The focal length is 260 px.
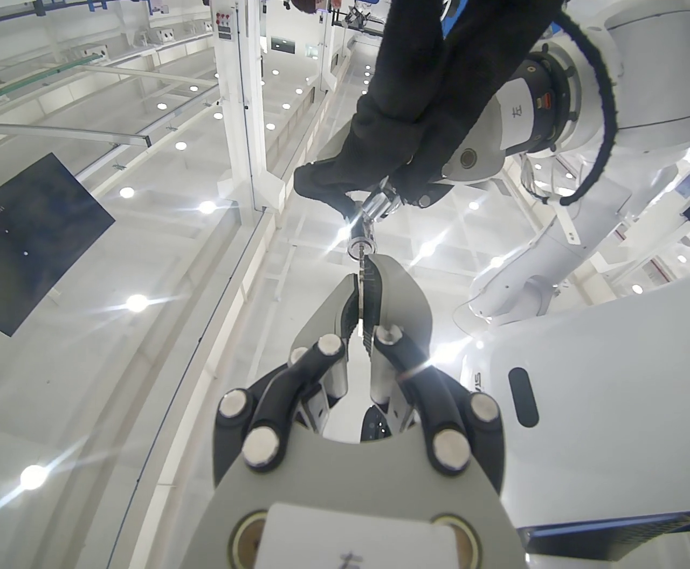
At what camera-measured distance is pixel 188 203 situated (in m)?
4.17

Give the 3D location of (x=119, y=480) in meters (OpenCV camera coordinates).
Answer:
(-2.465, 2.175, 2.459)

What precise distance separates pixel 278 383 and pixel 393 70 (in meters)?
0.12

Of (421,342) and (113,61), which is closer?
(421,342)

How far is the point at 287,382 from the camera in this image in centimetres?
7.6

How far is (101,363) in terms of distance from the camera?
9.249 feet

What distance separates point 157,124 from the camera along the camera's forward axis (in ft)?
13.69

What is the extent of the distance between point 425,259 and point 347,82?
4.97 metres

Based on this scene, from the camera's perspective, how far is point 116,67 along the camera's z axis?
13.291ft

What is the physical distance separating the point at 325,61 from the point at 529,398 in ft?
24.21

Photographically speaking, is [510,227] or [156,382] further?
[510,227]

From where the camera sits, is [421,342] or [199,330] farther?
[199,330]

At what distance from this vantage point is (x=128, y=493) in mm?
2386

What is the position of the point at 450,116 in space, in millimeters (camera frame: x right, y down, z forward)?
(44, -70, 114)

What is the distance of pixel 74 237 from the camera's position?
8.524 ft

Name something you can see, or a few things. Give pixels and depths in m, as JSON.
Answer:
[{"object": "key", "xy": [360, 302], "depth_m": 0.115}]

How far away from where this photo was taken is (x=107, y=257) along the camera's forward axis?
3330mm

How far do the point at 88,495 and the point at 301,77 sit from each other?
319.29 inches
